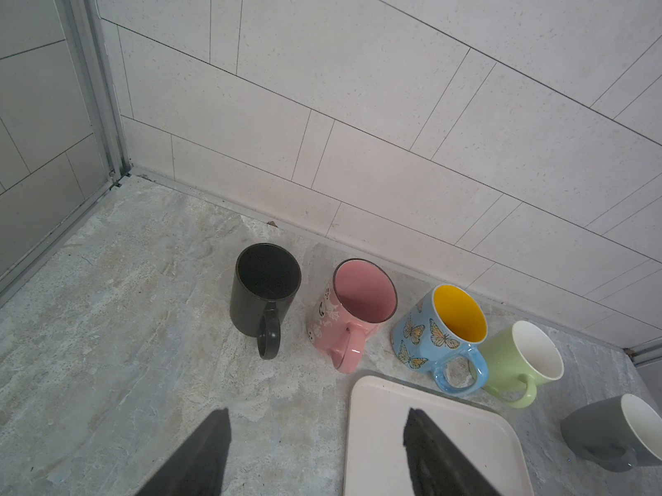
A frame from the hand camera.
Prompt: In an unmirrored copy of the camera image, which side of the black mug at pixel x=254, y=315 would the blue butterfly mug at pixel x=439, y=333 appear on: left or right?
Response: Right.

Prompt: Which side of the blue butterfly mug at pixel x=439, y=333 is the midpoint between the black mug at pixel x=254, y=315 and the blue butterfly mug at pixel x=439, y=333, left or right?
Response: Left.

